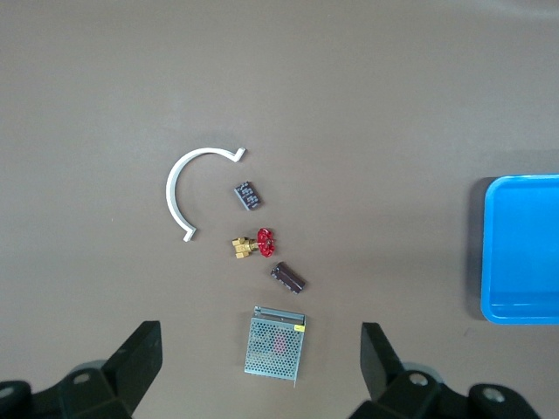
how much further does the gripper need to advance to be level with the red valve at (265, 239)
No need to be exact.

roughly 17in

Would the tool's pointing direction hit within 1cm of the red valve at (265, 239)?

no

